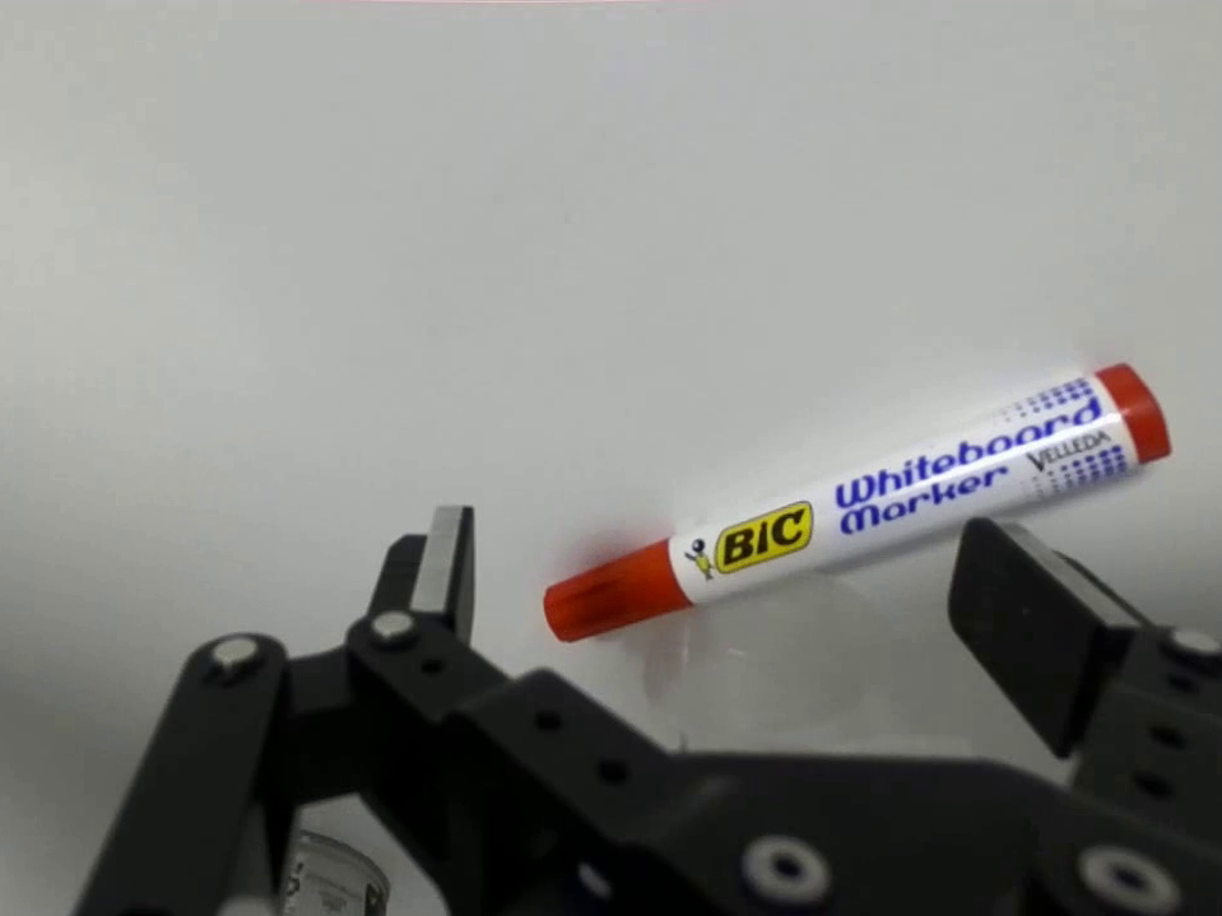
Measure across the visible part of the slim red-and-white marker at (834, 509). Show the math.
Actual span ≈ 13.7 cm
Endpoints: (544, 602), (1158, 407)
Apparent span = √((1158 − 544)² + (602 − 407)²) = 644 px
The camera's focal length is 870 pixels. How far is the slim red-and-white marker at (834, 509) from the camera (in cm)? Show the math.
Depth = focal length × actual span / apparent span = 870 × 13.7 / 644 = 18.5 cm
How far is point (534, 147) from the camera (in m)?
0.164
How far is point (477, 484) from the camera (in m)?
0.215
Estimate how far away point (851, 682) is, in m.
0.245
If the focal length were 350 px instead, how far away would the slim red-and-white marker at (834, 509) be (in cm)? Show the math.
Depth = focal length × actual span / apparent span = 350 × 13.7 / 644 = 7.4 cm
